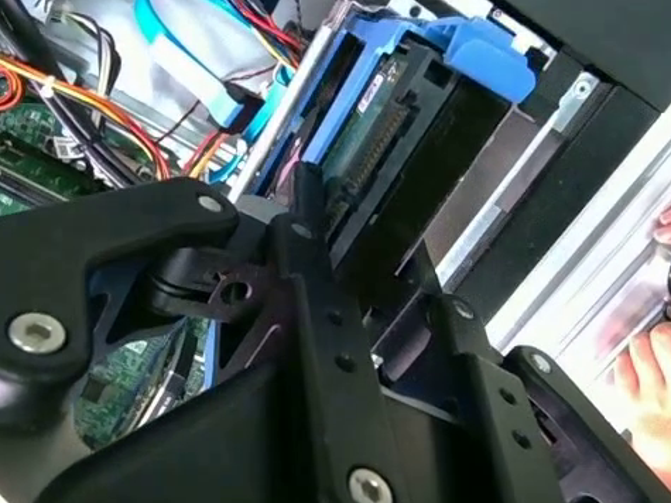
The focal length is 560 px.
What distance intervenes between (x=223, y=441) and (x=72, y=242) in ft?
0.123

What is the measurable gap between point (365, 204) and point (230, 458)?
72 mm

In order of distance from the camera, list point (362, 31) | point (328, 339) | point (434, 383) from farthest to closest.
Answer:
1. point (362, 31)
2. point (434, 383)
3. point (328, 339)

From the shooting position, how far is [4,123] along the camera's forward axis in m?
0.325

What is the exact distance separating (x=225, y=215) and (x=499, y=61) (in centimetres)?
6.2

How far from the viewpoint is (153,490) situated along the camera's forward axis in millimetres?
59

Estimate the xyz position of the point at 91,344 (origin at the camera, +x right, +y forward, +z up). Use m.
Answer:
(-0.031, 0.069, -0.012)

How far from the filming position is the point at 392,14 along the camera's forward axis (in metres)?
0.177

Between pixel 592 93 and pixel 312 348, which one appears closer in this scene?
pixel 312 348

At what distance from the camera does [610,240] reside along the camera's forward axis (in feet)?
1.287

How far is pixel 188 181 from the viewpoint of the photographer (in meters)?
0.112

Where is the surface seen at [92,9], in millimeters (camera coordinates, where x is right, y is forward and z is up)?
(-141, 316, 140)

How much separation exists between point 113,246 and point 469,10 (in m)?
0.134

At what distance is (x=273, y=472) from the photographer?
6.9cm

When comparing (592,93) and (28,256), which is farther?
(592,93)

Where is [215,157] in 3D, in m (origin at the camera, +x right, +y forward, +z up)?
(-0.062, 0.287, 0.049)

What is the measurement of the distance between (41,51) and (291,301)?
0.212 meters

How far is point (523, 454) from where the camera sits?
0.084 m

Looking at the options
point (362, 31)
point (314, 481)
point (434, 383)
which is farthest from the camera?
point (362, 31)

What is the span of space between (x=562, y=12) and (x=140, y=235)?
0.142m

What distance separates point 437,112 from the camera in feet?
0.388

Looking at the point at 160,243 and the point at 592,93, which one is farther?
the point at 592,93

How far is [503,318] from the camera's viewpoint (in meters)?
0.414
